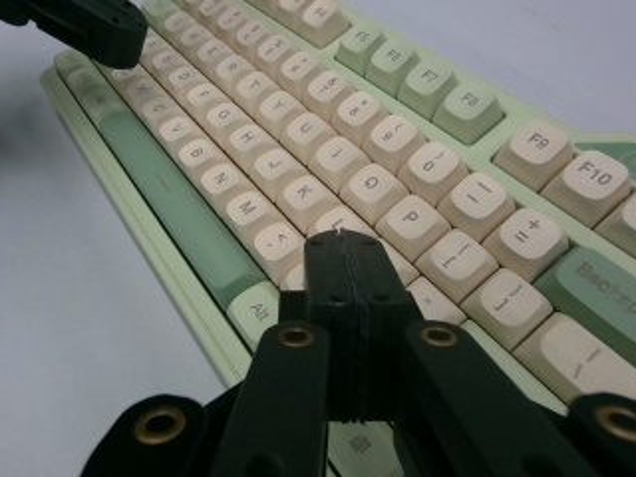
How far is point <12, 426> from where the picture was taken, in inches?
6.0 inches

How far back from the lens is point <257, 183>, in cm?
16.4 centimeters

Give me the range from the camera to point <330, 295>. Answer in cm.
7.7 centimeters

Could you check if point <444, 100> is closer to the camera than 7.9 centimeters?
No

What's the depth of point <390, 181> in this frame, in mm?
148 millimeters

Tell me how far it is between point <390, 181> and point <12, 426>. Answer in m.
0.163 meters

